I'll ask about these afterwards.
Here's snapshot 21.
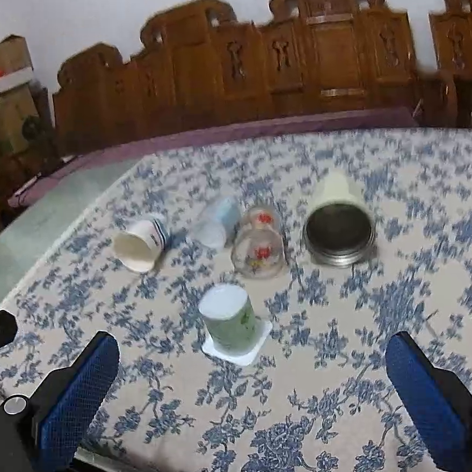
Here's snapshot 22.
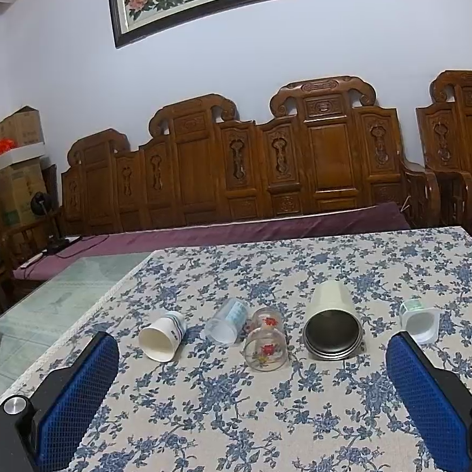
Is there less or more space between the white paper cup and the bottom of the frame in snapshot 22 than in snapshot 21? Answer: less
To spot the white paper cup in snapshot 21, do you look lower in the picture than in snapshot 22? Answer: no
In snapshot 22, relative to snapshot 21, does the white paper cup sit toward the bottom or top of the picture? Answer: bottom
